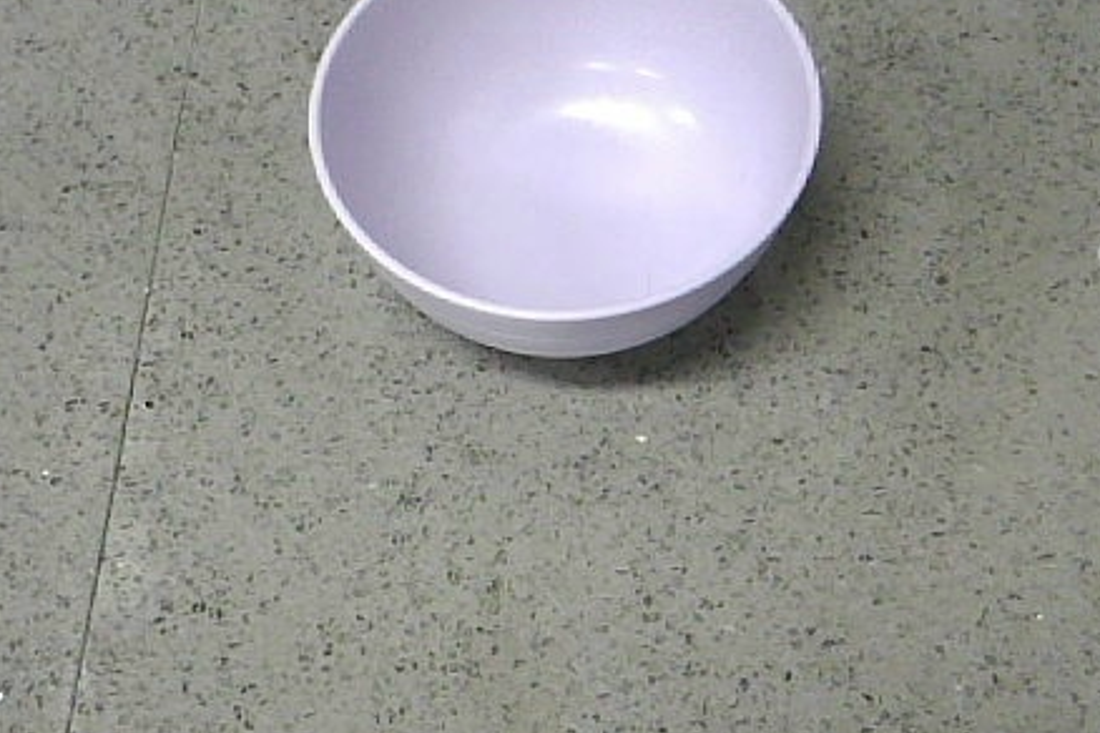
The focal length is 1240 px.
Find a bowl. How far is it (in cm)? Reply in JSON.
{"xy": [563, 159], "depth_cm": 37.5}
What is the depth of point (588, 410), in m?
0.353
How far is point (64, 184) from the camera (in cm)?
39.4
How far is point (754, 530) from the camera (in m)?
0.338
